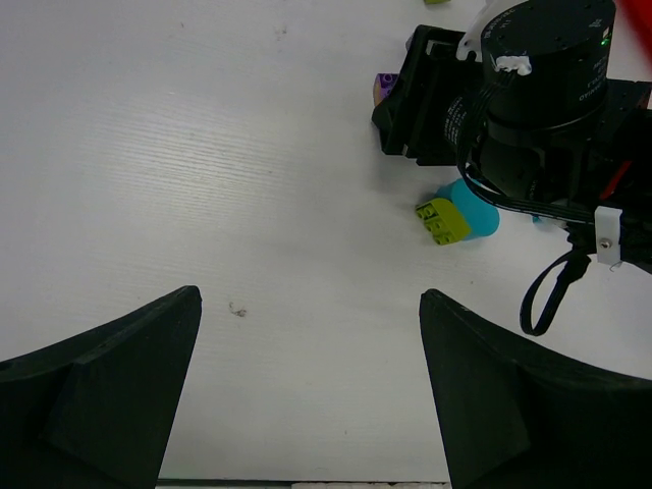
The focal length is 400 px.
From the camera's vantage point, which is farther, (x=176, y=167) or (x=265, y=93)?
(x=265, y=93)

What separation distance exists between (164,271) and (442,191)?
268mm

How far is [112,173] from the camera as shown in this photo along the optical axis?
333 mm

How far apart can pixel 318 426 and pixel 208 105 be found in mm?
304

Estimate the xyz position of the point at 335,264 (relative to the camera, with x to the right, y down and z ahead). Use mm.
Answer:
(13, 13, 371)

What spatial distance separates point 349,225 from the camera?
379 millimetres

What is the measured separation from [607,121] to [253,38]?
12.14 inches

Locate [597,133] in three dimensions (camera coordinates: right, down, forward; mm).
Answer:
(140, -59, 200)

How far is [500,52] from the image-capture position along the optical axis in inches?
7.30

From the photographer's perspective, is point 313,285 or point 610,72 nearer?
point 313,285

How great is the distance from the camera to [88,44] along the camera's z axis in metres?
0.34

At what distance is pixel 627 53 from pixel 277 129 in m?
0.46

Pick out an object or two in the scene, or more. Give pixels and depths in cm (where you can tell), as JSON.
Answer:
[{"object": "purple lego", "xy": [384, 86]}, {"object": "lime green lego", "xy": [441, 220], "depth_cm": 37.2}, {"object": "cyan lego", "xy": [477, 209], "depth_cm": 37.9}, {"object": "white table", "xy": [204, 153], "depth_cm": 35.3}]

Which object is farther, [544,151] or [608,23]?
[544,151]

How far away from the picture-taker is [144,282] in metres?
0.33

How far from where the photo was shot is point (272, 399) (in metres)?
0.34

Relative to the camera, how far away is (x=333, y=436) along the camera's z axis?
353 millimetres

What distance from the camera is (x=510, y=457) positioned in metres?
0.08
